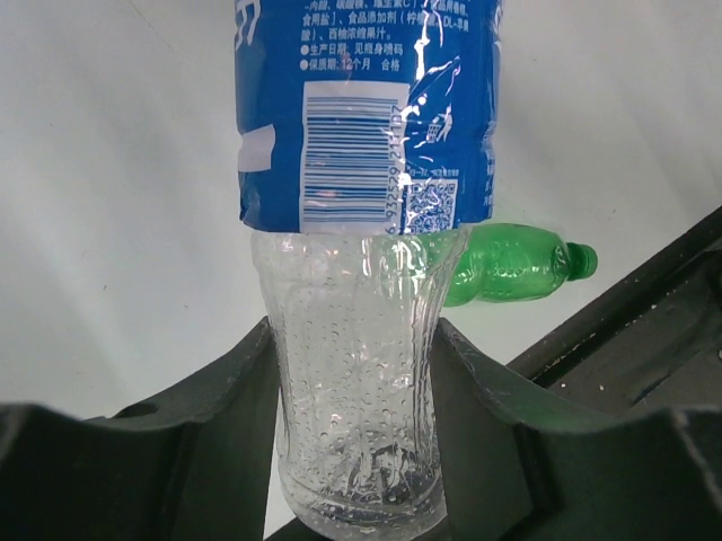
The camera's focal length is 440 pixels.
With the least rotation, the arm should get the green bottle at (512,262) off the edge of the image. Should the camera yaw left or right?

left

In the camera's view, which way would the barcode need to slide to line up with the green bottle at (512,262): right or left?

right

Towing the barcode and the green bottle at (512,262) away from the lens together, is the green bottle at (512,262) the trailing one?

no

